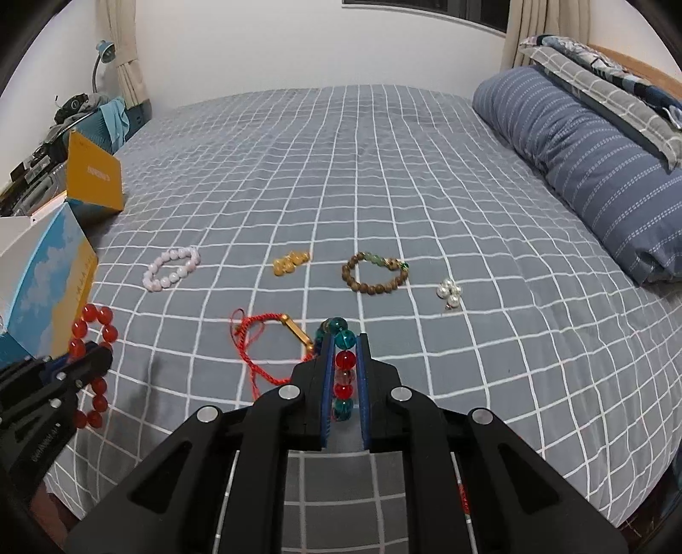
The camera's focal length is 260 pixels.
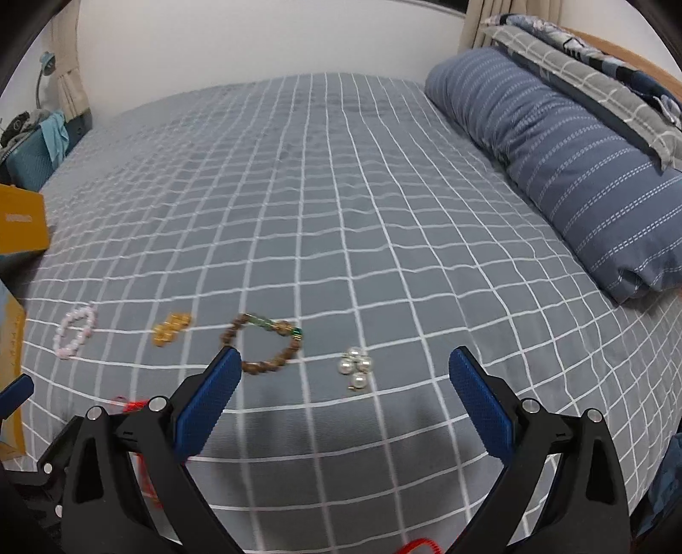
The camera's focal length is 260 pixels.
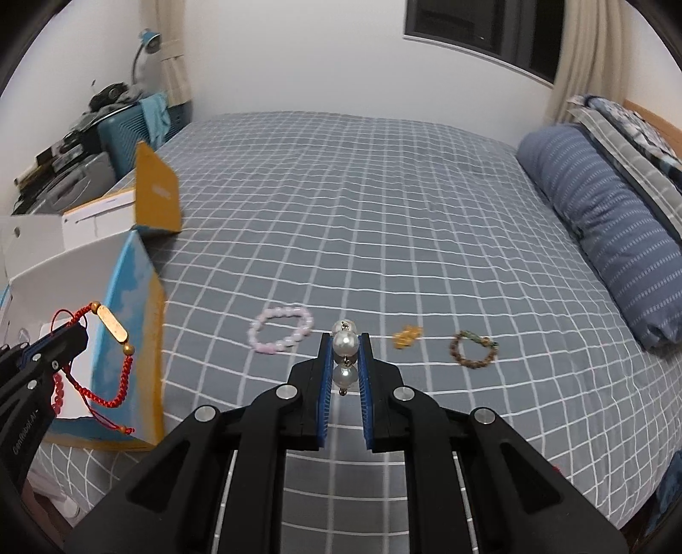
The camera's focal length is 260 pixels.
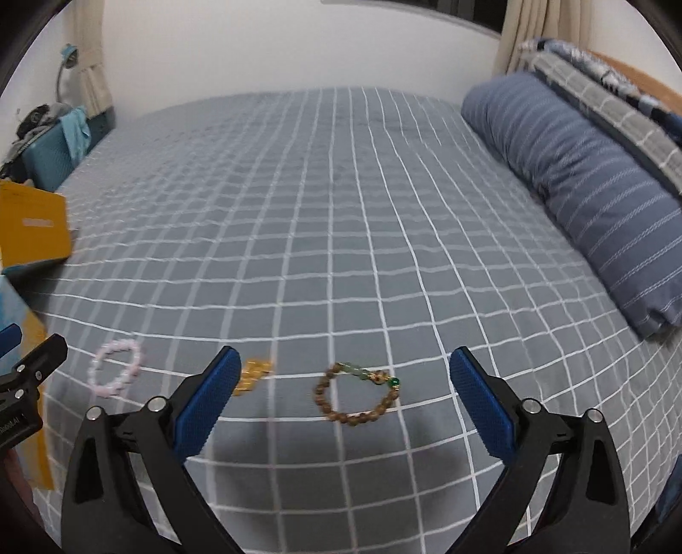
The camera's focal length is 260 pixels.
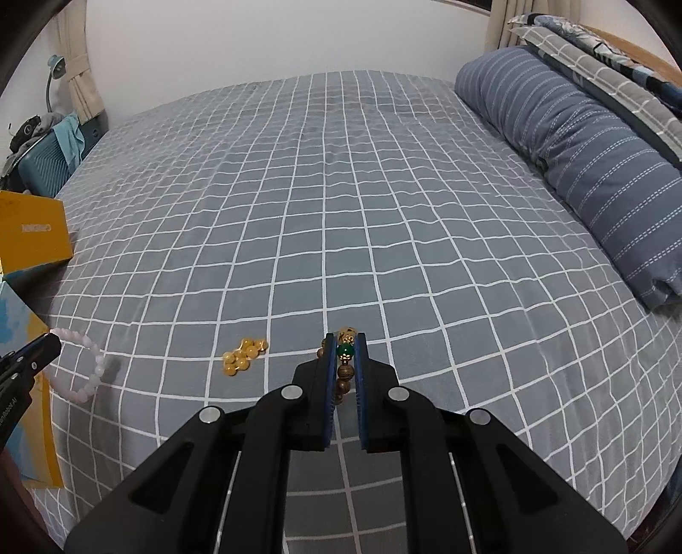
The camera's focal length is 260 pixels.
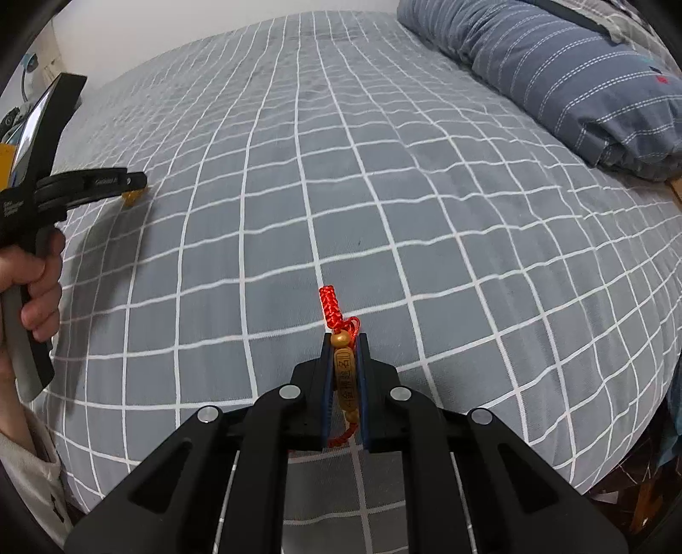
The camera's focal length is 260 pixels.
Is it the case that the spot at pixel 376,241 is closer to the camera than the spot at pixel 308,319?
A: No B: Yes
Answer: A
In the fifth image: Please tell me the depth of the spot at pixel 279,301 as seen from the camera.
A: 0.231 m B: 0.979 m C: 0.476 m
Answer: A
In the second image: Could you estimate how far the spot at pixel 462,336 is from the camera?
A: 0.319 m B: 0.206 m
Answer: B
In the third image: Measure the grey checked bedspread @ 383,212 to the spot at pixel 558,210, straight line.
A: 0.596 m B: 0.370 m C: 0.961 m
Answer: A
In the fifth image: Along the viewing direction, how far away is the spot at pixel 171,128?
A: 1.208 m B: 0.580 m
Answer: B
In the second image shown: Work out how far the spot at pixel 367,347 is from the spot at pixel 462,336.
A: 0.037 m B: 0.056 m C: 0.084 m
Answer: C
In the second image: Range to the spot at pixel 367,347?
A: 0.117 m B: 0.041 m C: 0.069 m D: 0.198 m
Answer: D
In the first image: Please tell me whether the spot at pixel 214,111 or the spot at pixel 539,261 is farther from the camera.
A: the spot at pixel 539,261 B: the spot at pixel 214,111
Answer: B
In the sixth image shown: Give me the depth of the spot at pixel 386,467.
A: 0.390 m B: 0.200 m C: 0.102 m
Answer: C
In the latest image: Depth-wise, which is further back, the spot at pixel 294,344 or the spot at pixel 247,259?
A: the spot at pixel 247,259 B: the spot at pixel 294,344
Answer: A
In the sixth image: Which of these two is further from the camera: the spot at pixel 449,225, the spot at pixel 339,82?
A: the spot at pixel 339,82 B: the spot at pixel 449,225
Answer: A
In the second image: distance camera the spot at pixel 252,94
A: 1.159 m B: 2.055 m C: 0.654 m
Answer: C
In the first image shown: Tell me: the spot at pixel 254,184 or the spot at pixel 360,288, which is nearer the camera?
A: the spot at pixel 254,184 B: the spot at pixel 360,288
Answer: B
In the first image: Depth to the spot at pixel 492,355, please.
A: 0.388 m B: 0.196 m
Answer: B
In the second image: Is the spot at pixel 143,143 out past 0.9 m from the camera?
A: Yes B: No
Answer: B
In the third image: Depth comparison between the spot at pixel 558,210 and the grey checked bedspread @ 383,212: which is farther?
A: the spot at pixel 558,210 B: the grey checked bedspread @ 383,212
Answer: A
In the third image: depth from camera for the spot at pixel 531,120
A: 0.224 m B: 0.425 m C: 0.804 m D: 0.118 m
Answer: C
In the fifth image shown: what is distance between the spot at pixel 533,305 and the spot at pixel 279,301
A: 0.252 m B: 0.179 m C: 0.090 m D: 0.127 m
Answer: A
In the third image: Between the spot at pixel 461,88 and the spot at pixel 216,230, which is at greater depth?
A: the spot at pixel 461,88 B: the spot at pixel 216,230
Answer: A
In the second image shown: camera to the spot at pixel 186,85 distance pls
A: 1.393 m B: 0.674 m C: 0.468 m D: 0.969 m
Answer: B
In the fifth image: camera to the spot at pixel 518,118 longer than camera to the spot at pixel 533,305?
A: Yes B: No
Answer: A
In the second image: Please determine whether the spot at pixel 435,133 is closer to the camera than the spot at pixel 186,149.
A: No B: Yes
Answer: A
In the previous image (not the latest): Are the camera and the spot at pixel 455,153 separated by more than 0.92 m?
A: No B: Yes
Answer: A
